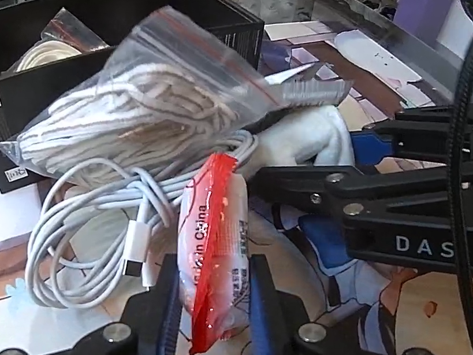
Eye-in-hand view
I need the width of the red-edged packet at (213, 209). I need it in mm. Just about 21 mm.
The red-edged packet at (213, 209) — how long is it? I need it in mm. Approximately 59 mm.
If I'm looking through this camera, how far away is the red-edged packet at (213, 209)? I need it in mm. About 107 mm from the camera.
